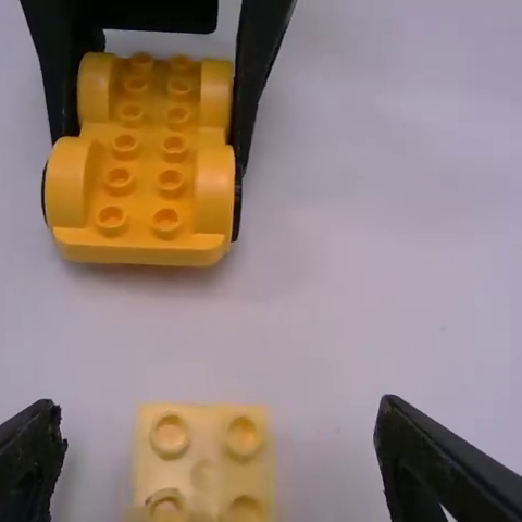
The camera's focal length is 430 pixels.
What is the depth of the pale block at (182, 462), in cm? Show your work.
True span ≈ 3.1 cm
Edge pixels: (133, 462), (273, 462)
Apparent span = 273 − 133 = 140 px
Depth = focal length × true span ÷ apparent span = 430 × 3.1 ÷ 140 = 9.5 cm
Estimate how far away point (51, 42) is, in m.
0.140
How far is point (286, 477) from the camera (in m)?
0.114
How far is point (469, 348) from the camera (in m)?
0.145
